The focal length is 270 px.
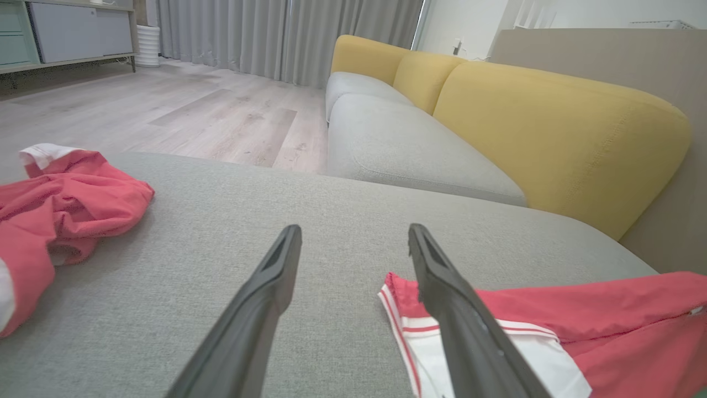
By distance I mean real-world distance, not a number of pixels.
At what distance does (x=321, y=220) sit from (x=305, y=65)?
11.858 ft

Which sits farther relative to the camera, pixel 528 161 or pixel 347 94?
pixel 347 94

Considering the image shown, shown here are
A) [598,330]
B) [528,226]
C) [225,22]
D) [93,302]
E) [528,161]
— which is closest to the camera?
[93,302]

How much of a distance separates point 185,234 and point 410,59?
2.480 m

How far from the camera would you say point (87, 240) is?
238 millimetres

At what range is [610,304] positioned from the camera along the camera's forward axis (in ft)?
1.007

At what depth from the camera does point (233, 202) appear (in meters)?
0.363

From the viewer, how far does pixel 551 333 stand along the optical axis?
26.4 cm

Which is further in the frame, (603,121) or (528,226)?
(603,121)

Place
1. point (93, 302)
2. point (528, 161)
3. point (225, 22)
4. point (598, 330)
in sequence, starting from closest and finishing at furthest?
point (93, 302) < point (598, 330) < point (528, 161) < point (225, 22)

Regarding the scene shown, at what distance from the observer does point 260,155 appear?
1422 mm

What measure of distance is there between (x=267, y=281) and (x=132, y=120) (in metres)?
1.903

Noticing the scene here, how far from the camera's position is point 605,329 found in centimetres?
28.1

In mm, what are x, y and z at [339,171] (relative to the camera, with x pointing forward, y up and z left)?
(794, 118, 40)

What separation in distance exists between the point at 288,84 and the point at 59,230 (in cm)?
359.5

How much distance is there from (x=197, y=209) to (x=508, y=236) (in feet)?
1.528

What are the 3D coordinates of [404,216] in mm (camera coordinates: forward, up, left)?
(417, -9, -79)

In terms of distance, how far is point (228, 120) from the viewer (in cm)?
176.9

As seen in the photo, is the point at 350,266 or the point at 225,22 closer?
the point at 350,266

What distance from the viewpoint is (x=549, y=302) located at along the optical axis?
11.95 inches

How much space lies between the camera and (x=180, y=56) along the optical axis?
325.3cm

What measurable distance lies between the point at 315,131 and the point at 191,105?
2.889 feet

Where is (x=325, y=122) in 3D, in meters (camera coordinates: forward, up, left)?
(2.217, 0.731, 0.230)
